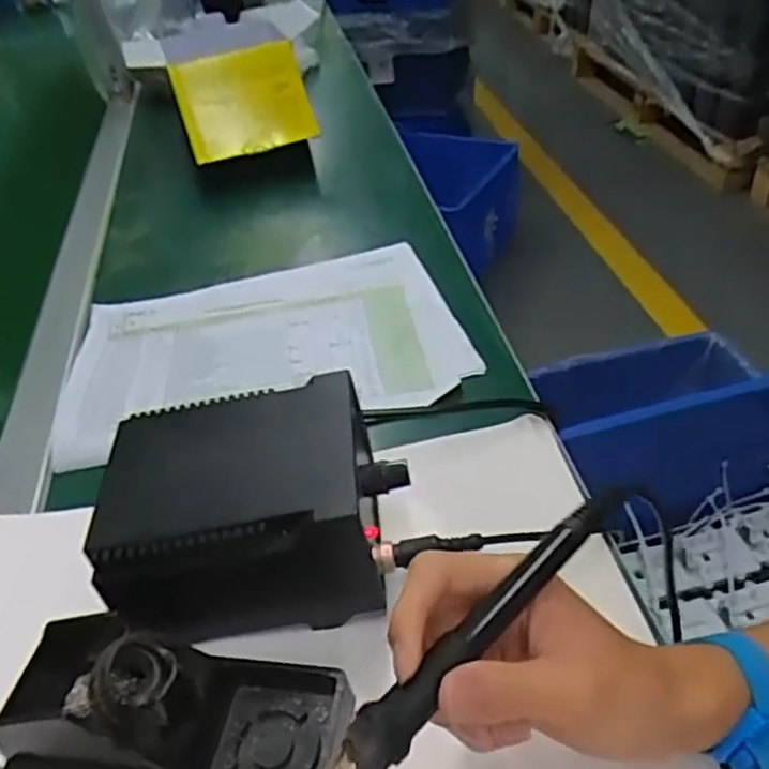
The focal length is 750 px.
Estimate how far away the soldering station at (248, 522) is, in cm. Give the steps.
Edge pixels: (100, 487), (407, 485)
Physical size ≈ 17.6 cm
Size in pixels = √((407 - 100)² + (487 - 485)²) = 307 px
Distance from the camera = focal length · physical size / size in pixels = 750 · 17.6 / 307 = 43.0 cm
